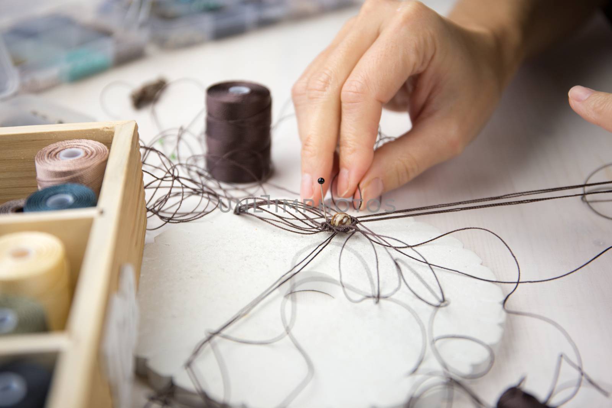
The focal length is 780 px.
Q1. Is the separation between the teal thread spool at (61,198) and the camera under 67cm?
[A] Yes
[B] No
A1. A

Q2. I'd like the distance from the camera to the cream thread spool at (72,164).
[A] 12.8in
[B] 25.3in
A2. A

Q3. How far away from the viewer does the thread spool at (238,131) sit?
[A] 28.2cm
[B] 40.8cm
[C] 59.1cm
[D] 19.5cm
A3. B

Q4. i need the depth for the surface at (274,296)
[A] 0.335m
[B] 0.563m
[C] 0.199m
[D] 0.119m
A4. A

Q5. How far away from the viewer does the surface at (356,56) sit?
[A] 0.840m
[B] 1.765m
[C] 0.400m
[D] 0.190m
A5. C

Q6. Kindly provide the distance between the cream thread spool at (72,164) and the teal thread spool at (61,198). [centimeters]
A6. 1.7cm

